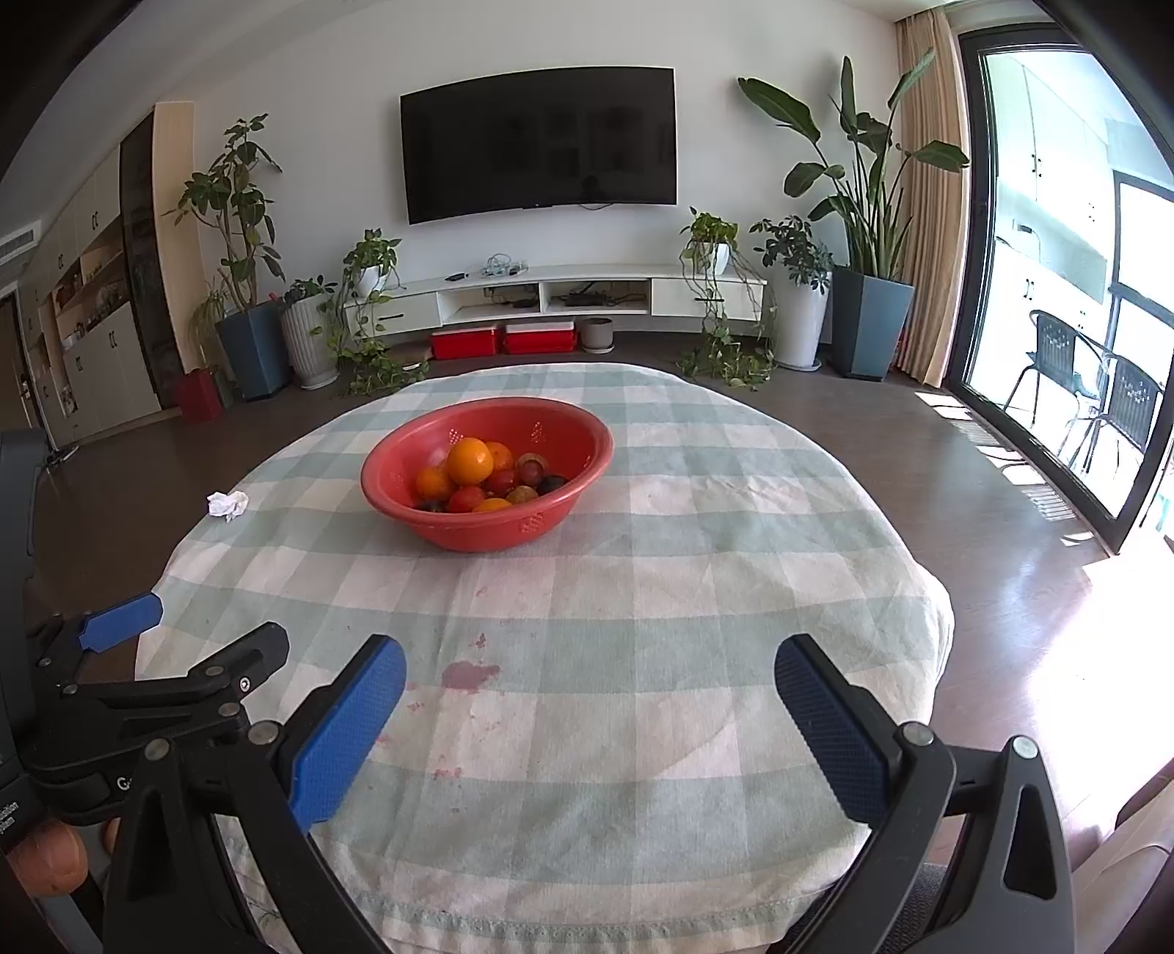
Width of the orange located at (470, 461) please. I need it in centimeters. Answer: Best guess: 3.7 centimeters.
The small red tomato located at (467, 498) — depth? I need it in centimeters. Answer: About 33.2 centimeters.
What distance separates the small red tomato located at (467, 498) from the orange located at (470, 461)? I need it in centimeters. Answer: My estimate is 3.1 centimeters.
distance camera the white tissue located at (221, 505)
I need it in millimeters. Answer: It's about 350 millimeters away.
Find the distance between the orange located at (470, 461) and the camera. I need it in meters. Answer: That's 0.344 meters.
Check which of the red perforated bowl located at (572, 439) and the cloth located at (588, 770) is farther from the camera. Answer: Looks like the red perforated bowl.
